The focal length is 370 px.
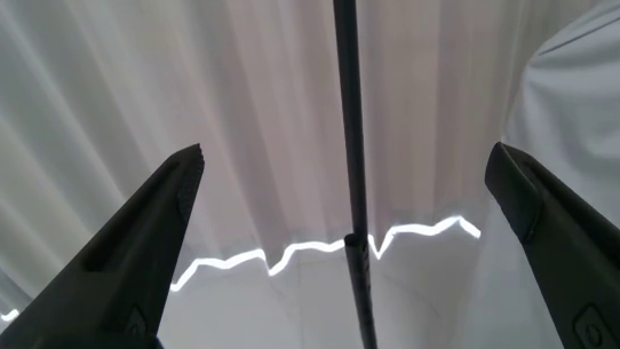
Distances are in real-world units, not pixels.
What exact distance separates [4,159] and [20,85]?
0.784 feet

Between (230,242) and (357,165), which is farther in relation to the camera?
(230,242)

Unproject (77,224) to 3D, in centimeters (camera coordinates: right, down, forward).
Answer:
(-73.1, 15.8, 117.1)

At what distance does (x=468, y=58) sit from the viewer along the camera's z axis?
1.009 m

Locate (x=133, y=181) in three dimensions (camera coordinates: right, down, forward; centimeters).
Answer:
(-52.8, 2.1, 111.5)

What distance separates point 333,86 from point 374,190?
0.379 metres

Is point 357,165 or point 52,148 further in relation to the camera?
point 52,148

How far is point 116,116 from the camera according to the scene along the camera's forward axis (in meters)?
1.000

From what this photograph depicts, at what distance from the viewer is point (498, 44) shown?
0.992 meters

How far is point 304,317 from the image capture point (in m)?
1.170

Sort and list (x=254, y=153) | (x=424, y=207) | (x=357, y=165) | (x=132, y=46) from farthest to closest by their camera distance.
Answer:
1. (x=424, y=207)
2. (x=254, y=153)
3. (x=132, y=46)
4. (x=357, y=165)

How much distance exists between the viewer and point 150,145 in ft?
3.518

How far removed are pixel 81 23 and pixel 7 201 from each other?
23.62 inches

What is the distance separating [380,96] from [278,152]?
1.138 ft

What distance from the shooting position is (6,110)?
924 mm

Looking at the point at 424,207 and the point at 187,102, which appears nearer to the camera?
the point at 187,102

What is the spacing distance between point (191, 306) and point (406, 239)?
774 mm

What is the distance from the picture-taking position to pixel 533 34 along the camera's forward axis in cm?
98.6

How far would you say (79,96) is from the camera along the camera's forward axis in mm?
942

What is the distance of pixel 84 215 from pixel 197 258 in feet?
1.294

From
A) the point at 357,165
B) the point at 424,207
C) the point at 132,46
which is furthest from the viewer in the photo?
the point at 424,207

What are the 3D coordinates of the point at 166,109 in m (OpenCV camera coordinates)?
(-0.387, -0.176, 1.003)

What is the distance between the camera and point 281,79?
3.305ft
